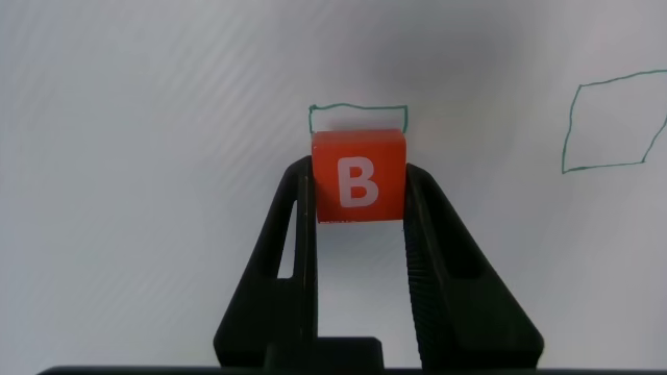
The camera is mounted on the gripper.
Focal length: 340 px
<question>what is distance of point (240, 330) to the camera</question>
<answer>6.8 centimeters</answer>
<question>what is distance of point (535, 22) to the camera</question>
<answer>12.5 centimeters</answer>
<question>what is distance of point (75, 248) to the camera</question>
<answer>16.1 centimeters</answer>
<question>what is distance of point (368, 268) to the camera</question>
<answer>17.2 centimeters</answer>
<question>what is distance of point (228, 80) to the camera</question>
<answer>13.0 centimeters</answer>
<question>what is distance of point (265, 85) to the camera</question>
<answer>13.1 centimeters</answer>
